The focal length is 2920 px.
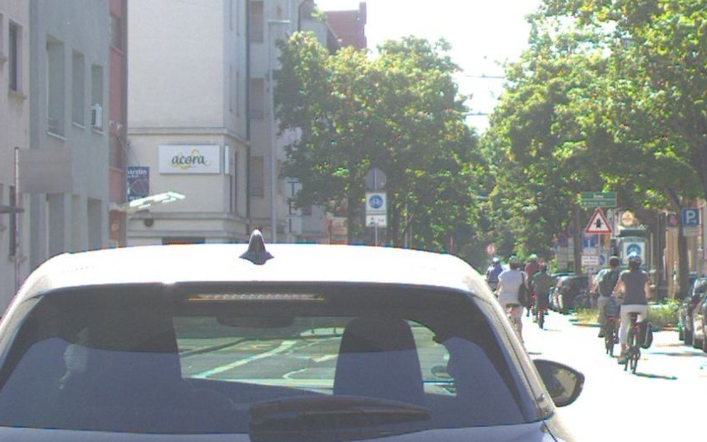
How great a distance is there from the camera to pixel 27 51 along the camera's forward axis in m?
49.5

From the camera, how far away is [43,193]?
165ft

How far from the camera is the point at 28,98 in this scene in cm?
4987

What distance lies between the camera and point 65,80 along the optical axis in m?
53.3

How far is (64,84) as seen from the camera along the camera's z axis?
5325 cm

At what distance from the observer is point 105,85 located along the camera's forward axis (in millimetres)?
59308
